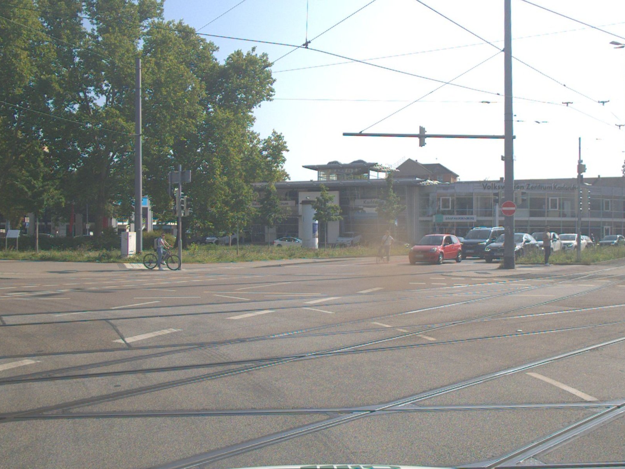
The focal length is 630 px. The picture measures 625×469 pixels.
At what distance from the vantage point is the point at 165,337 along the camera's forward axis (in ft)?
29.6

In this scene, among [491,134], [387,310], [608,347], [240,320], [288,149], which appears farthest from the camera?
[288,149]

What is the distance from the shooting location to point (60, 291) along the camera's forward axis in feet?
51.0

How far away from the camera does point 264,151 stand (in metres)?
55.5

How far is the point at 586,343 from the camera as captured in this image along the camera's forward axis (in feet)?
28.4

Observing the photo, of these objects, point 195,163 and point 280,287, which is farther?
point 195,163

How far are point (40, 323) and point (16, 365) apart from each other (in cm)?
345

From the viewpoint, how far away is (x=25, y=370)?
22.9 feet

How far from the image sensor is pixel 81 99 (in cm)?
4767

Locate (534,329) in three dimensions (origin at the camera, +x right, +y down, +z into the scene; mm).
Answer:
(3494, 1425, 9882)

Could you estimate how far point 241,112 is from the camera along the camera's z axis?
5680cm

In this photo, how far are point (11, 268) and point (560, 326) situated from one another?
71.8ft

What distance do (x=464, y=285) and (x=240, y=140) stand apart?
36884 millimetres

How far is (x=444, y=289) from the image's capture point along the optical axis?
1694 centimetres

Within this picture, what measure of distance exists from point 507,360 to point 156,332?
506 centimetres

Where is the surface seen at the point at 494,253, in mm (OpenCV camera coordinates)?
(9440, 948, 32691)

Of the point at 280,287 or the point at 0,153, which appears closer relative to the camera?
the point at 280,287

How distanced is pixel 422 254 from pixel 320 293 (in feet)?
53.7

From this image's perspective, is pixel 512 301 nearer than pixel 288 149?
Yes

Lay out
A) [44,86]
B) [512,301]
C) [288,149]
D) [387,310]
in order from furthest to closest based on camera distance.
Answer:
[288,149] → [44,86] → [512,301] → [387,310]

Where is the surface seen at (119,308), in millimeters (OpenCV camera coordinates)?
(-3803, 1383, 12456)

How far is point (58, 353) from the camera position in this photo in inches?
309

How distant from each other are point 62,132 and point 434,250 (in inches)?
1093
